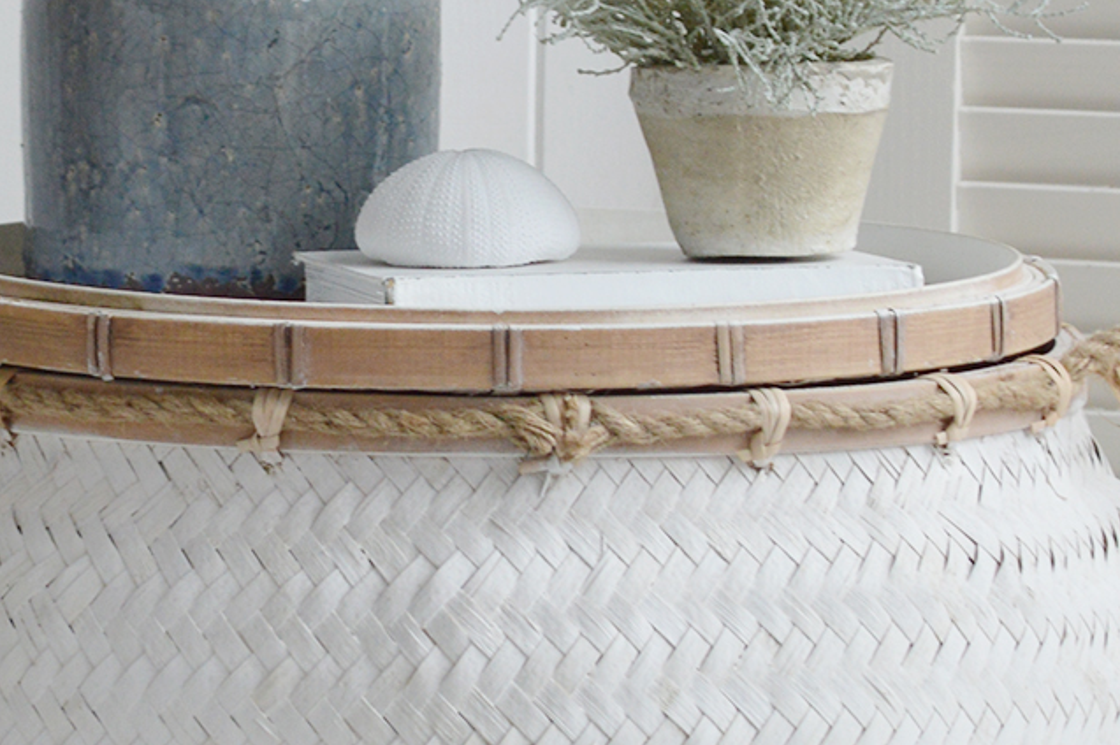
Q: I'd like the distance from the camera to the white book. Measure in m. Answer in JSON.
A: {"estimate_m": 1.87}
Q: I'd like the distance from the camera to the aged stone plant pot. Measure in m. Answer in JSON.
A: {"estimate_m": 1.93}
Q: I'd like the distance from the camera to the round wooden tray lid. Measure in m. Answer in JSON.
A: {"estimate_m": 1.81}
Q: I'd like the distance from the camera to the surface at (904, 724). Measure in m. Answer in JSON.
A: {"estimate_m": 1.84}
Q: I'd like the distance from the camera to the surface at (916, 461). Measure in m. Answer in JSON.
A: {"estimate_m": 1.87}
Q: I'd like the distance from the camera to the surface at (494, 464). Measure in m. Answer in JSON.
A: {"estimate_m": 1.82}
